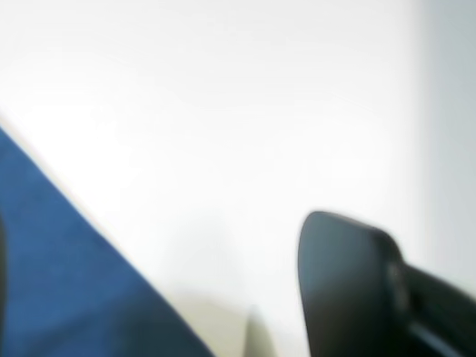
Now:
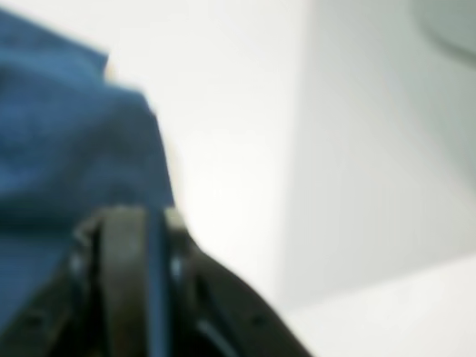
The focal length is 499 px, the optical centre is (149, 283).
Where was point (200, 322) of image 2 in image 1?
on the gripper
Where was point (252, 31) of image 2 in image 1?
[316, 100]
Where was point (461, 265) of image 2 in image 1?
out of view
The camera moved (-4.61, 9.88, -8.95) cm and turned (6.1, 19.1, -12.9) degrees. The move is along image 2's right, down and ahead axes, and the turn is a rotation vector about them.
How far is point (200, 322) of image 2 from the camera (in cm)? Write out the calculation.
Match in image 1: it moves with the camera, so can't triangulate
Depth by eye ≈ 8.8 cm
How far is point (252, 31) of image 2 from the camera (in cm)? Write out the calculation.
Match in image 1: (316, 100)
Lens distortion: small
With the camera's turn undone = (316, 100) rotated by (-6.1, -19.1, 12.9) degrees = (170, 187)
Shift in y = 187 - 31 = 156 px
Pixels from centre = 187 - 283 = -96 px
Depth = (focal length · move down - pixels from centre · move ahead) / shift = (499 · 9.88 - (-96) · (-8.95)) / 156 = (4930.12 - 859.2) / 156 = 4070.92 / 156 = 26.1 cm
